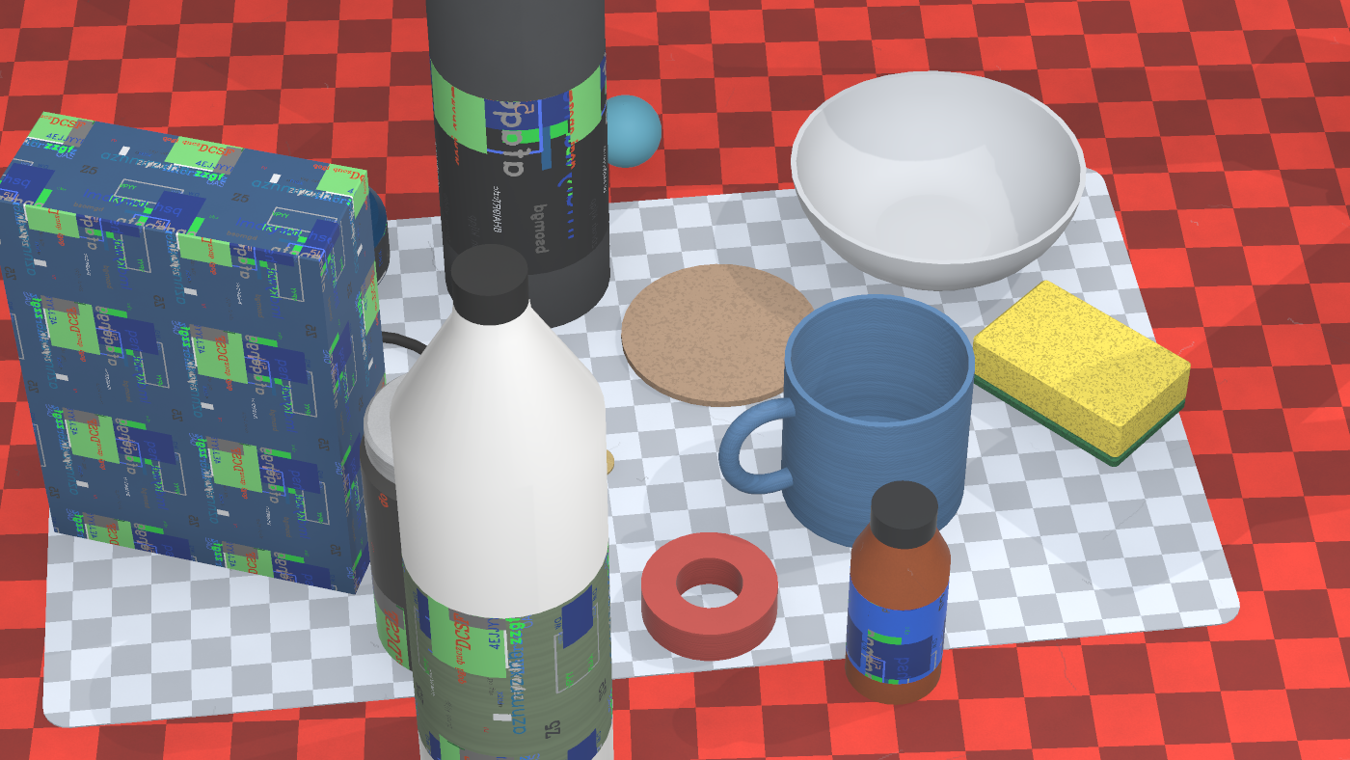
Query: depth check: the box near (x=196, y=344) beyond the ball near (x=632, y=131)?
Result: no
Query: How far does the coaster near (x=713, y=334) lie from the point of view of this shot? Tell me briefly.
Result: 1.66 m, roughly.
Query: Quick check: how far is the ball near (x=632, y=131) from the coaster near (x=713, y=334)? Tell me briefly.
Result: 0.14 m
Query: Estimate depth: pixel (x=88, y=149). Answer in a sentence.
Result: I'd estimate 1.44 m.
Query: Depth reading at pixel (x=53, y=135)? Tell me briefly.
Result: Around 1.45 m.
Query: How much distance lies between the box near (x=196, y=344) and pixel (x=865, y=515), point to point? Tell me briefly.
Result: roughly 0.33 m
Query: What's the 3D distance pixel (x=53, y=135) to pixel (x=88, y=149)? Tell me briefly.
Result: Looks like 0.02 m.
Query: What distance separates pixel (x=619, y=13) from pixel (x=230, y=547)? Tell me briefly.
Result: Roughly 0.47 m.
